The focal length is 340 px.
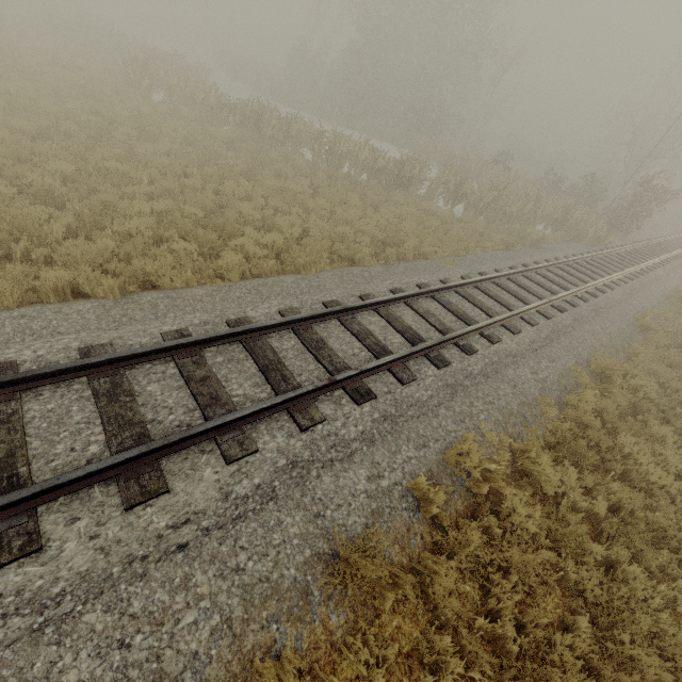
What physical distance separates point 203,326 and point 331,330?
7.52ft

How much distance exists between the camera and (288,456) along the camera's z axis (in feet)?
14.1

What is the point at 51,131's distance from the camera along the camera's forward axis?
447 inches

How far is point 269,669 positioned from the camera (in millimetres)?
2912

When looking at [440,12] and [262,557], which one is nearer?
[262,557]

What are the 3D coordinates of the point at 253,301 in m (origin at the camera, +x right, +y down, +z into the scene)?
(-1.77, -0.80, 6.86)

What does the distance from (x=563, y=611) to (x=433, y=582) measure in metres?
1.96

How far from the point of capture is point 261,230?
32.4 feet

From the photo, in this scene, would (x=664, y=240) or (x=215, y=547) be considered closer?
(x=215, y=547)

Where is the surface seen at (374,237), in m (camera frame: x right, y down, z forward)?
(1.15, -3.57, 11.70)

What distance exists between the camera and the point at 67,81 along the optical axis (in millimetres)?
17000

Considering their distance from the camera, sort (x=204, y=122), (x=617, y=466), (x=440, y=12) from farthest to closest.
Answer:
(x=440, y=12), (x=204, y=122), (x=617, y=466)

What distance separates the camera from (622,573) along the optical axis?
4.47m

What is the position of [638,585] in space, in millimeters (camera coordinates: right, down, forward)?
(3681, 3023, 4215)

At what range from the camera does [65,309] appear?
5.38 metres

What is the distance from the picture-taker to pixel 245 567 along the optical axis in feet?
11.2

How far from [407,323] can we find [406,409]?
2.47 meters

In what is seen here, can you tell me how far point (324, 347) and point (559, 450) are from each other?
15.9 feet

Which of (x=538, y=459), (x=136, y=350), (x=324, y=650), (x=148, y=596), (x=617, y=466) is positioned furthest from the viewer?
(x=617, y=466)

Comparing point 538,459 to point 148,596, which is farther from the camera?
point 538,459

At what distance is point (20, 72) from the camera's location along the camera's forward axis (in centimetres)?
1561

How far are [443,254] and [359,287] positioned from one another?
535 cm
